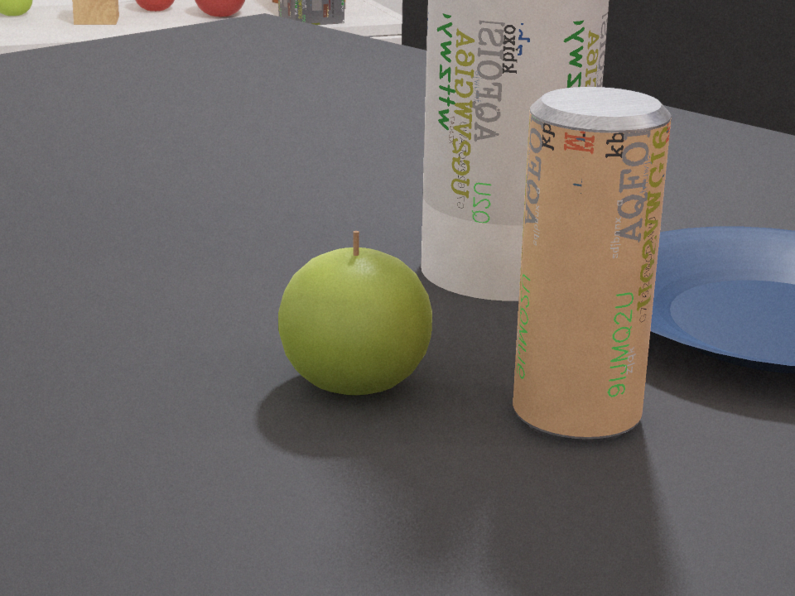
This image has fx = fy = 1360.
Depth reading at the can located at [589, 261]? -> 51.2 centimetres.
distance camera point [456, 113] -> 65.6 centimetres.
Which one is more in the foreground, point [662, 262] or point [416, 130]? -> Point [662, 262].
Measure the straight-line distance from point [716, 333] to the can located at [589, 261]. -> 15.2 centimetres.
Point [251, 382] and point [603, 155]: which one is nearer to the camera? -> Point [603, 155].
